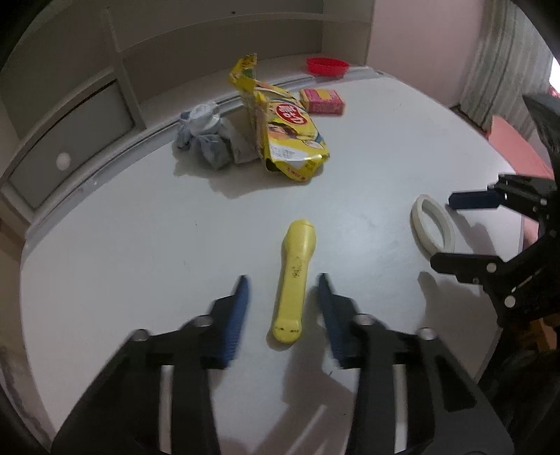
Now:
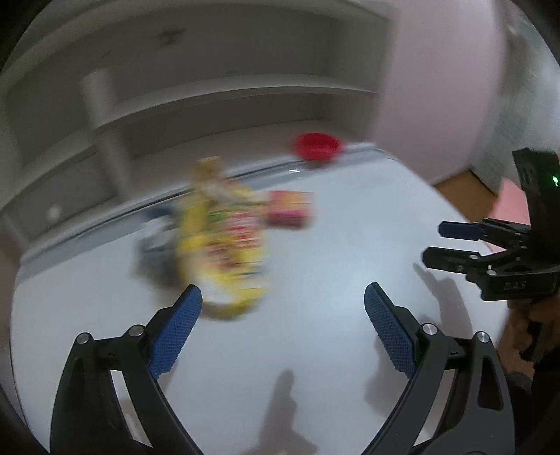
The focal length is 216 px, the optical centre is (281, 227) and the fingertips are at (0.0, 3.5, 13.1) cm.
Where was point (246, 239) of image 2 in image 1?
[295, 118]
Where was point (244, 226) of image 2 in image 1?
[290, 111]
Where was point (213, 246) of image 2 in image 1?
[271, 123]
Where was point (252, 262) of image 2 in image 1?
[307, 133]
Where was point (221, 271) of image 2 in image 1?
[286, 137]
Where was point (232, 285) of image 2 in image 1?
[300, 145]
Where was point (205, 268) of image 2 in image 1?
[272, 134]
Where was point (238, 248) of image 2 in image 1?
[291, 124]
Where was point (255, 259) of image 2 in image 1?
[312, 132]
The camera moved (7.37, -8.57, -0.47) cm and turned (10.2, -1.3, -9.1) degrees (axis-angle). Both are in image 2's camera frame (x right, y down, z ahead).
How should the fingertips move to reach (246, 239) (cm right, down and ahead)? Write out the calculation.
Match in image 1: (295, 118)
Lens distortion: too large to triangulate
Depth by eye ≈ 22.8 cm
Right of the camera = (x - centre x) × depth / focal length = (246 - 281) × 22.8 / 216 = -3.7 cm
Down from the camera = (y - centre y) × depth / focal length = (239 - 227) × 22.8 / 216 = 1.3 cm
From the fingertips = (right, down, depth) - fingertips = (-3.7, 1.3, 22.8) - (0.0, 3.5, 13.1) = (-3.7, -2.2, 9.7) cm
Between the fingers? no
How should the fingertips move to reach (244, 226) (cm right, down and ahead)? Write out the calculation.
Match in image 1: (290, 111)
Lens distortion: too large to triangulate
Depth by eye ≈ 23.8 cm
Right of the camera = (x - centre x) × depth / focal length = (244 - 281) × 23.8 / 216 = -4.1 cm
Down from the camera = (y - centre y) × depth / focal length = (226 - 227) × 23.8 / 216 = -0.1 cm
From the fingertips = (right, down, depth) - fingertips = (-4.1, -0.1, 23.8) - (0.0, 3.5, 13.1) = (-4.1, -3.6, 10.7) cm
Between the fingers? no
